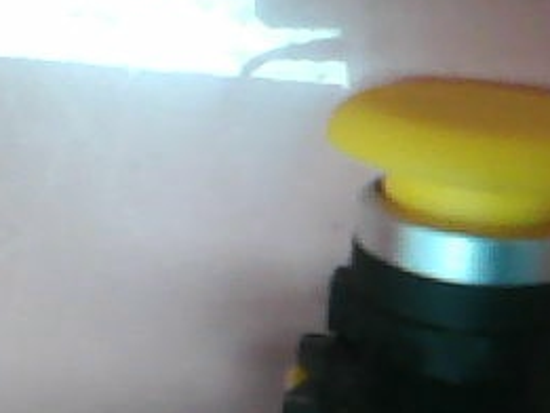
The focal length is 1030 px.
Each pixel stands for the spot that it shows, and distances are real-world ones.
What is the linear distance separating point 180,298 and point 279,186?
22 millimetres

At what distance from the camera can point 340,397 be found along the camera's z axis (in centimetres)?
12.3

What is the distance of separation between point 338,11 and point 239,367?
0.171 feet

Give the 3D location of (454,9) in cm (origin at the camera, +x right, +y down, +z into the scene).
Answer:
(2.4, -2.6, 13.7)

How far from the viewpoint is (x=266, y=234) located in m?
0.146

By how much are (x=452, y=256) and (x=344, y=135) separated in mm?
19

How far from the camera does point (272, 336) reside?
0.487 ft

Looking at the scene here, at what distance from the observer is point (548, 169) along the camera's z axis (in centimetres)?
10.7

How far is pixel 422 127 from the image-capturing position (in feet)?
0.368

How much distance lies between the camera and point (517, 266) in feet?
0.364

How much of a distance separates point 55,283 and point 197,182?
0.99 inches

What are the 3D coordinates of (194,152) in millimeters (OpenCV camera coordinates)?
(-11, -7, 145)

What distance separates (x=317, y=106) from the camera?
0.465 ft

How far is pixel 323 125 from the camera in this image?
5.60 inches

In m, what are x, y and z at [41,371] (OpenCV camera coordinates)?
(-0.033, 0.024, 0.154)

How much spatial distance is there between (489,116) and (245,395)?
58 mm

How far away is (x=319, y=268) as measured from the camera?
146 mm

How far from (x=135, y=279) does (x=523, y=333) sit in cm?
6.0
